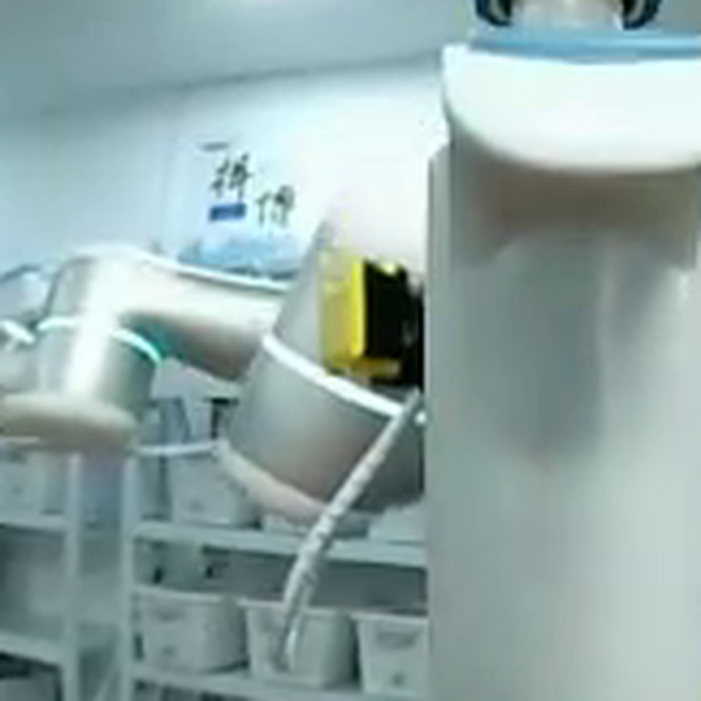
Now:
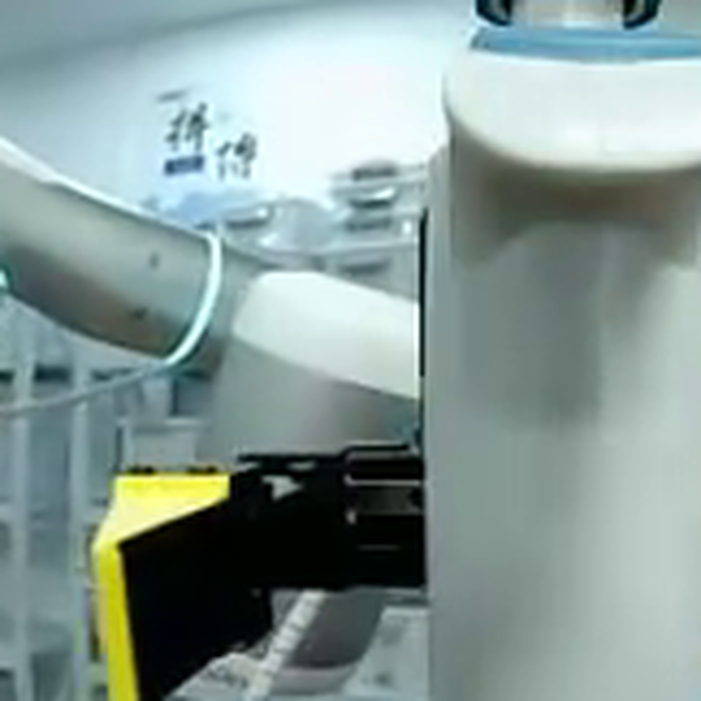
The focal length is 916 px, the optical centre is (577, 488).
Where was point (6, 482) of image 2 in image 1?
[60, 495]
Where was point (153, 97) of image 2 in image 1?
[199, 146]
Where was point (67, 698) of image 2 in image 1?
[108, 692]
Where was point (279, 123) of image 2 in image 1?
[313, 176]
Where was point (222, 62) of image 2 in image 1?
[261, 117]
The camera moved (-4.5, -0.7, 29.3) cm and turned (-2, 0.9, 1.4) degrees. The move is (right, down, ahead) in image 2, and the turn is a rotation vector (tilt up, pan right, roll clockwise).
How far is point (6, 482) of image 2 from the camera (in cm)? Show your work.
Match in image 1: (60, 495)
Lens distortion: too large to triangulate
Estimated depth ≈ 223.9 cm
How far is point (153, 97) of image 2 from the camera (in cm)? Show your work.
Match in image 1: (199, 146)
Lens distortion: too large to triangulate
Estimated depth ≈ 271.5 cm
